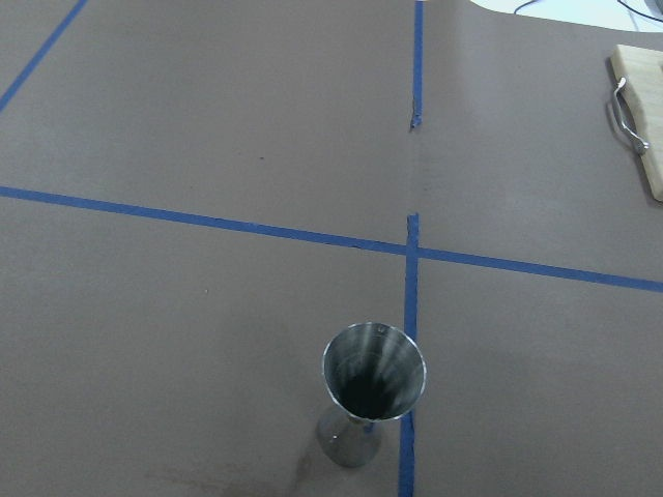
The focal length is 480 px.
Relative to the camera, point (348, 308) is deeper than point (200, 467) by 7.0 cm.
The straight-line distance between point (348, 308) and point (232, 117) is 23.6 cm.
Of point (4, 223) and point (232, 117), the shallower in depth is point (4, 223).
